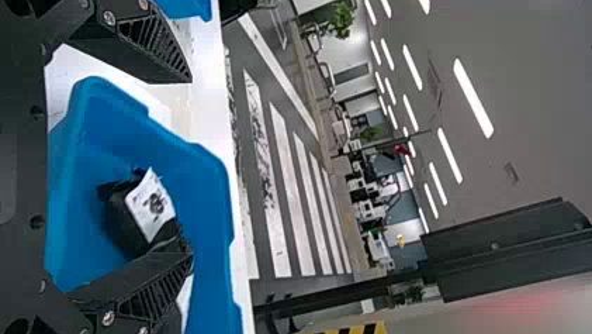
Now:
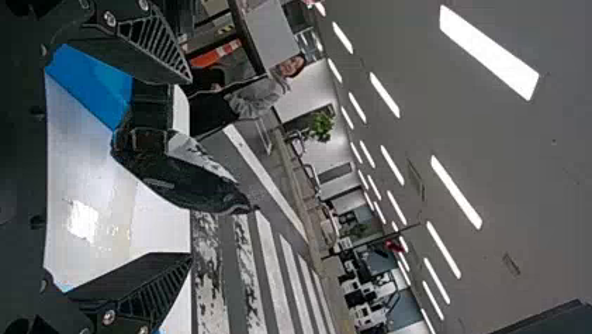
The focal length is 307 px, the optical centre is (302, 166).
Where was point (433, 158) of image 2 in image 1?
[457, 62]
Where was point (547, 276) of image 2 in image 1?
[543, 184]
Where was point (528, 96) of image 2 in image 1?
out of view
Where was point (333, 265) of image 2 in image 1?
[342, 164]
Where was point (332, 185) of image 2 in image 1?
[347, 86]
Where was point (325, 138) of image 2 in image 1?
[344, 34]
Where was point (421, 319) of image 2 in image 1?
[417, 216]
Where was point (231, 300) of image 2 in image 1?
[250, 185]
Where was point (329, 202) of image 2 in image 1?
[343, 104]
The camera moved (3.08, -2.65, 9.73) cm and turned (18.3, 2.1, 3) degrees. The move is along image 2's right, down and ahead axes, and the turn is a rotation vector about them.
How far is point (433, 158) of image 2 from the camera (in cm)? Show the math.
Match in image 1: (457, 62)
Lens distortion: small
Without the rotation = (457, 62) rotated by (-18.3, -2.1, -3) degrees = (432, 158)
Shift in x = 432 − 433 = -1 px, too small to triangulate
Depth ≈ 479.9 cm
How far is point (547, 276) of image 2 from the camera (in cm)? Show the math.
Match in image 1: (543, 184)
Lens distortion: small
Without the rotation = (543, 184) rotated by (-18.3, -2.1, -3) degrees = (543, 272)
Shift in x = 543 − 547 = -4 px, too small to triangulate
Depth ≈ 312.0 cm
